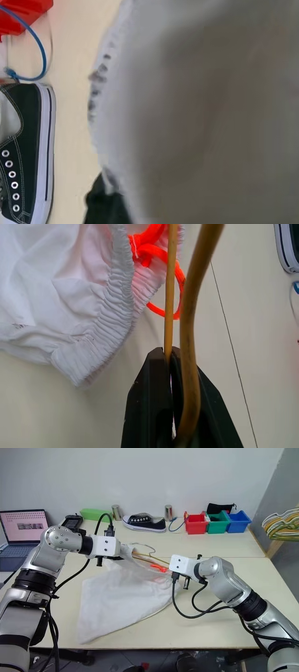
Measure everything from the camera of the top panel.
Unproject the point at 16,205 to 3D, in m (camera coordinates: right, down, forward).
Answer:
(-0.208, 0.148, 0.423)

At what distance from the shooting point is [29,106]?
0.42m

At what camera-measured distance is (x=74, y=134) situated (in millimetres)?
395

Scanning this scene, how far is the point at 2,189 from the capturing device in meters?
0.43

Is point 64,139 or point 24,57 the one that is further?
point 24,57

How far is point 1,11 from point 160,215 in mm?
468

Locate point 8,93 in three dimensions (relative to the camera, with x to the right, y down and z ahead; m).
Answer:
(-0.217, -0.029, 0.409)

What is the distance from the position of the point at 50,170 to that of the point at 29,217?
0.08 m

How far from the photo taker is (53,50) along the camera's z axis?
0.45 meters

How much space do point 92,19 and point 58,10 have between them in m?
0.10

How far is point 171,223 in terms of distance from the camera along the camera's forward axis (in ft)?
0.26

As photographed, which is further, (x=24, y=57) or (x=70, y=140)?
(x=24, y=57)

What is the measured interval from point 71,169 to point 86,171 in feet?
0.13

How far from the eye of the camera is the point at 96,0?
36.5cm

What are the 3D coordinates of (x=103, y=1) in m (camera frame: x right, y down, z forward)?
(-0.063, -0.151, 0.353)

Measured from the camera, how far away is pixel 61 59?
0.43 m

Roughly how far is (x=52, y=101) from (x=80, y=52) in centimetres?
9.9

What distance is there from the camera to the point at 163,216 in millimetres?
81

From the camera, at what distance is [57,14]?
43.8 centimetres

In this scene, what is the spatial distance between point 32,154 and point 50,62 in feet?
0.51

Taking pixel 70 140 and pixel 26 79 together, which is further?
pixel 26 79
